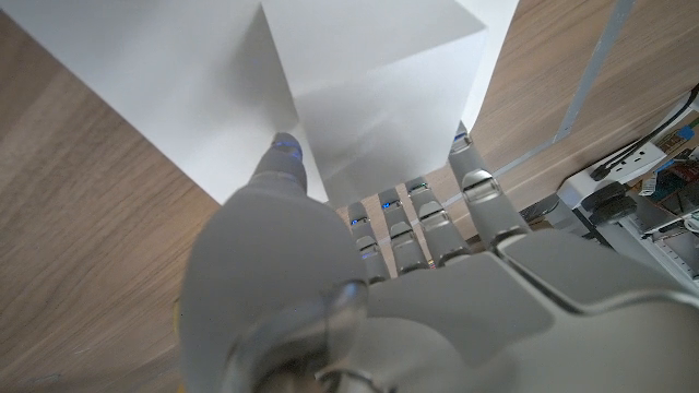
**Question:** Which one is more in the foreground, point <66, 154> or point <178, 55>? Tell me briefly.
**Answer:** Point <178, 55> sits closer.

**Question:** Which one is more in the foreground, point <102, 85> or point <636, 105>? Tell me briefly.
**Answer:** Point <102, 85> sits closer.

**Question:** Which one is more in the foreground, point <85, 188> or point <567, 170>? Tell me briefly.
**Answer:** Point <85, 188> sits closer.

**Question:** distance from camera to point <577, 109>? In centimeters, please. Tell me briefly.
**Answer:** About 28.7 centimetres.

**Question:** What's the as-the-crow-flies distance from point <567, 170> to point <178, 55>? In centimeters, please. Tell me briefly.
**Answer:** Estimated: 59.1 centimetres.

**Question:** Using depth, how far is point <85, 188> from point <66, 154>? In centimeters, please. Tell me briefly.
**Answer:** I'd say 2.6 centimetres.

